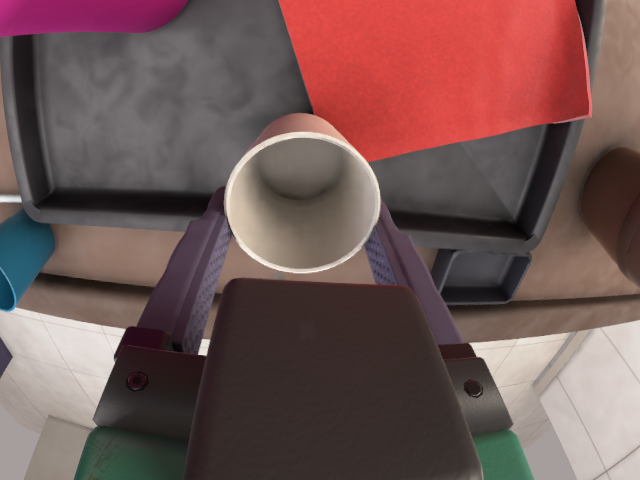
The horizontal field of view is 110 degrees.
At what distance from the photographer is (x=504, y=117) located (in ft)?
0.676

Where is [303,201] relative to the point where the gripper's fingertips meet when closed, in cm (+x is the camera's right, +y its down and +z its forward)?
(0.0, -0.6, 3.1)

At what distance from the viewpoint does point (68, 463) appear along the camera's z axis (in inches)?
66.67

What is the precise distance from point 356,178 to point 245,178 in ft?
0.179

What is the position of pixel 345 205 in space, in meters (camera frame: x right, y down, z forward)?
(0.013, -0.018, 0.171)

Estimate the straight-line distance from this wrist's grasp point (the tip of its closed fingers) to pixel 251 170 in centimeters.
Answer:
3.3

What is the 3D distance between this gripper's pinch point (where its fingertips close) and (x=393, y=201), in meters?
0.101

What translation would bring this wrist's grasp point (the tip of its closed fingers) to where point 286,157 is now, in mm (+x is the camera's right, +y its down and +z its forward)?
(-9, -30, 18)

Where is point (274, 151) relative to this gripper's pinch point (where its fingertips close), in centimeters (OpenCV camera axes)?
(-1.6, -3.3, 1.5)

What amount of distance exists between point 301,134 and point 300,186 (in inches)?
3.11

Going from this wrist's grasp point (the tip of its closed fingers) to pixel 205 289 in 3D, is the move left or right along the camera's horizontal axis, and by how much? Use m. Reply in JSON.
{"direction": "left", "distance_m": 0.026}

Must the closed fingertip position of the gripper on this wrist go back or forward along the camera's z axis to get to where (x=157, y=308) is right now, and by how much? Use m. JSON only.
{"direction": "back", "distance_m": 0.085}

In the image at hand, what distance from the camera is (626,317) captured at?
1.156ft

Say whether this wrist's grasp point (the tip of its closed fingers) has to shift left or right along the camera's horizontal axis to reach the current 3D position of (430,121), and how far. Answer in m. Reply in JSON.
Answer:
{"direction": "right", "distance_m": 0.086}

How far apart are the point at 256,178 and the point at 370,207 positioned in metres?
0.073

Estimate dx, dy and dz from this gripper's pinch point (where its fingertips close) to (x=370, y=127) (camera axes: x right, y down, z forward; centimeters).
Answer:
(4.4, -5.7, 4.2)

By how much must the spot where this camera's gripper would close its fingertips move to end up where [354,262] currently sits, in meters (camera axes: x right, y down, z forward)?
(0.040, 0.037, 0.114)

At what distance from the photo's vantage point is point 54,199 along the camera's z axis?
8.16 inches

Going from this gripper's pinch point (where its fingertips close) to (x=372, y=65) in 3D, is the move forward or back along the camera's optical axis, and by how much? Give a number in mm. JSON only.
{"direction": "forward", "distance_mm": 20}

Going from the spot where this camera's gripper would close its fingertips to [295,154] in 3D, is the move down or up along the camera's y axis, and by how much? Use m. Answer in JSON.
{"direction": "up", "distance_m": 0.031}
